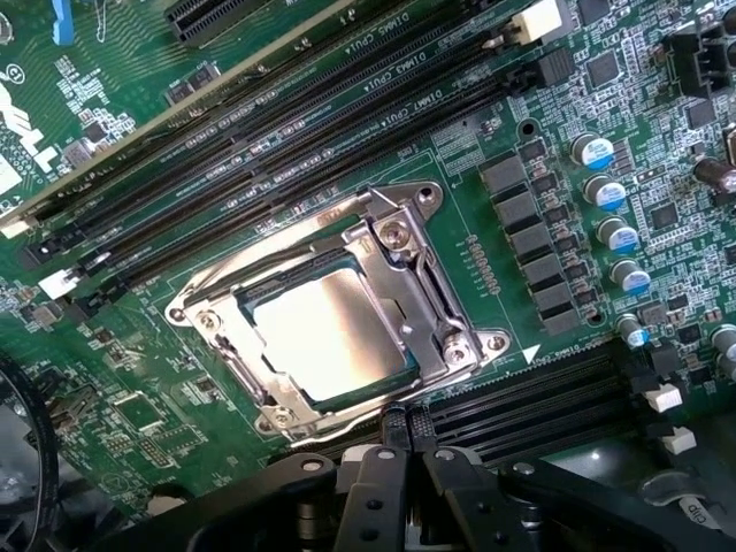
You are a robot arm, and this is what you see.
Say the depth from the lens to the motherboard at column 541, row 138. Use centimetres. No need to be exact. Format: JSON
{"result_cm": 12}
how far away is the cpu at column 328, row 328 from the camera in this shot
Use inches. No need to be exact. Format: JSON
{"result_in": 6}
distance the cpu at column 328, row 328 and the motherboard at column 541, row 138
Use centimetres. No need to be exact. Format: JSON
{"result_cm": 8}
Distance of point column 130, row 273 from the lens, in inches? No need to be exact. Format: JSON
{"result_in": 6}
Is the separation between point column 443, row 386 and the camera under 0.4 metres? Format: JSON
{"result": true}
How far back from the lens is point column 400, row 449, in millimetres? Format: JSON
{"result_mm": 112}
